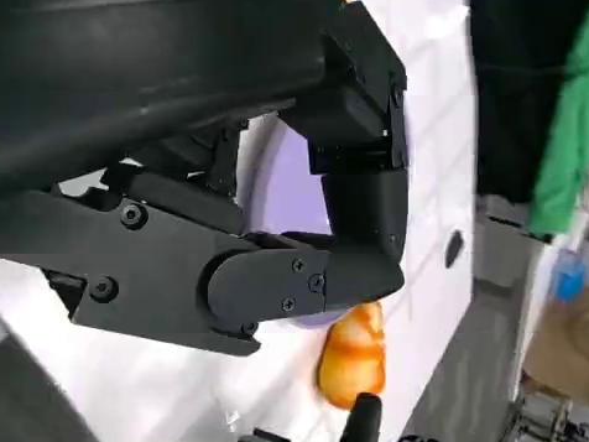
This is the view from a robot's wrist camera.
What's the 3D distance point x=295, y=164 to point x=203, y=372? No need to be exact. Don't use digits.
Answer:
One hundred forty-seven millimetres.
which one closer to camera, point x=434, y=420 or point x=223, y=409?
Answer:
Point x=223, y=409.
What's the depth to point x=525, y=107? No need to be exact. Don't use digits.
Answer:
Seven hundred sixty millimetres.
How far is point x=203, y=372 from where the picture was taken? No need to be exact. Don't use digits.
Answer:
Three hundred eight millimetres.
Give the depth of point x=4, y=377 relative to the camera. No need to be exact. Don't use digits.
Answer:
Eight hundred ninety-five millimetres.
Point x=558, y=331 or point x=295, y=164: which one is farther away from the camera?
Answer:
Point x=558, y=331.
